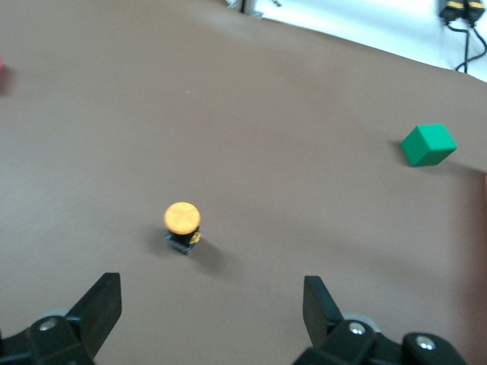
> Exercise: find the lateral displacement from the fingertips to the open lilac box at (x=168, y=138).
I can't tell, because I don't see any open lilac box.
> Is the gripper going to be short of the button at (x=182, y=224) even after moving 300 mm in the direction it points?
No
